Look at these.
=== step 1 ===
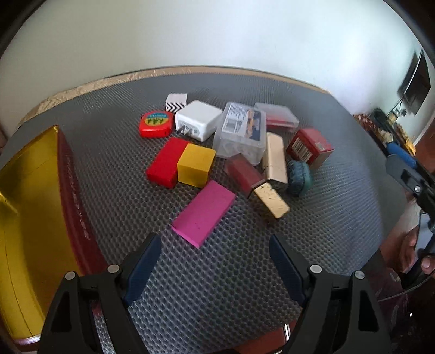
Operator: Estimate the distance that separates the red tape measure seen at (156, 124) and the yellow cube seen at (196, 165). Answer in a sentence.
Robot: My estimate is 96 millimetres.
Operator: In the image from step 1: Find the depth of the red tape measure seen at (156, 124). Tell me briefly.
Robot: Estimated at 209 millimetres.
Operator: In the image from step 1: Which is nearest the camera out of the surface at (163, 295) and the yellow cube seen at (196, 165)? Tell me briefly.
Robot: Going with the surface at (163, 295).
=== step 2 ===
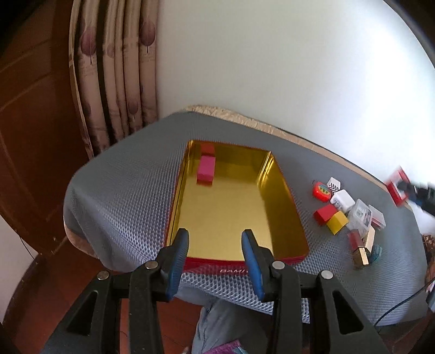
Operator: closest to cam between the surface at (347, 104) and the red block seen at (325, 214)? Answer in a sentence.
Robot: The red block seen at (325, 214) is closest.
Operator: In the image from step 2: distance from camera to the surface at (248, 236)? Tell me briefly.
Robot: Looks like 103 millimetres.
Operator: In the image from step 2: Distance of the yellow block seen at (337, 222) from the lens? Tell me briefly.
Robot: Roughly 254 millimetres from the viewpoint.
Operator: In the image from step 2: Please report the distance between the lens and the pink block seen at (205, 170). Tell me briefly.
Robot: 329 millimetres, roughly.
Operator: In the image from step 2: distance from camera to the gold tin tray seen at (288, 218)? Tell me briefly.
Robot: Roughly 243 millimetres.
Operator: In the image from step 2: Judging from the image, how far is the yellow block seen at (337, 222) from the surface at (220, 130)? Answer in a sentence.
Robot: I get 406 millimetres.
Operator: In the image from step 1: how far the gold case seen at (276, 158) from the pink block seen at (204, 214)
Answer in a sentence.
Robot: They're about 112 millimetres apart.
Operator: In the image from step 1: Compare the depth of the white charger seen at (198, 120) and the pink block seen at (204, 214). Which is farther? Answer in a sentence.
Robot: The white charger sits farther back.
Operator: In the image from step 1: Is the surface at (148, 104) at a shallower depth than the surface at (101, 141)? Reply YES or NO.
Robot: NO
